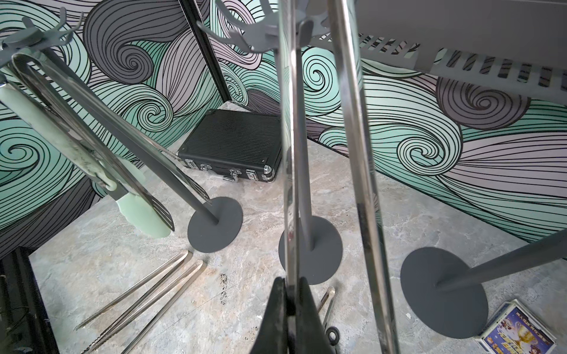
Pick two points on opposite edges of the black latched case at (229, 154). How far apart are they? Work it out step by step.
Physical size: about 22.4 cm
Opposite edges: (227, 179), (233, 111)
Size in the image = sqrt((233 - 227)^2 + (179 - 111)^2) = 68 px
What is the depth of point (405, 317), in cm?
36.0
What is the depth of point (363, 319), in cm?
36.4
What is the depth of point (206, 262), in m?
0.45
